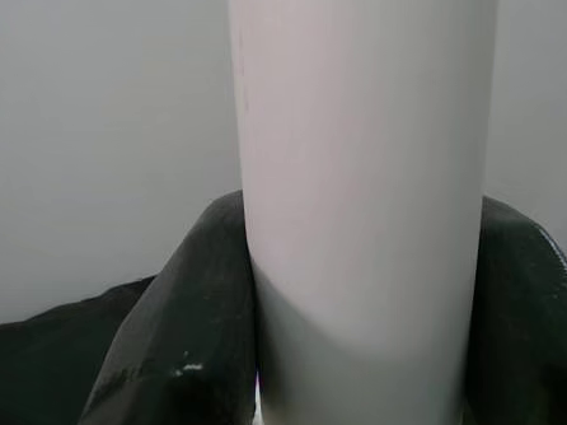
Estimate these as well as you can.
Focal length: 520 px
the plain white leg seen at (362, 166) observed depth - 6.0 cm
depth at the surface at (338, 405) - 7.1 cm
measured distance the plain white leg seen at (362, 166) to the surface at (186, 271) - 2.6 cm
line length the surface at (412, 75) to the surface at (374, 274) - 2.4 cm
the surface at (374, 274) depth value - 6.3 cm
the surface at (318, 311) distance from lens - 6.6 cm
the surface at (186, 271) z-depth - 6.7 cm
the surface at (412, 75) depth value - 5.8 cm
